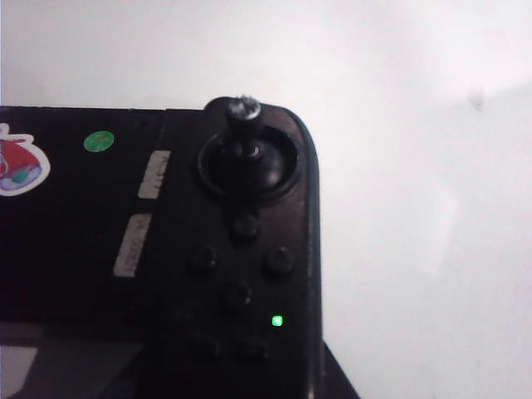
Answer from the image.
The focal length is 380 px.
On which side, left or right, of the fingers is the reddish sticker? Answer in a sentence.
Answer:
In this image, the reddish sticker sits on the gripper's left.
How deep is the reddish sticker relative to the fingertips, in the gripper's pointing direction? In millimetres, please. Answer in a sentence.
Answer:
The forward offset of the reddish sticker from the gripper's fingertips along the gripper's axis is 49 mm.
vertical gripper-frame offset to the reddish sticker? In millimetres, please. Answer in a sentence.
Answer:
Seen from the wrist camera, the reddish sticker sits off the gripper axis vertically, at 25 mm up.
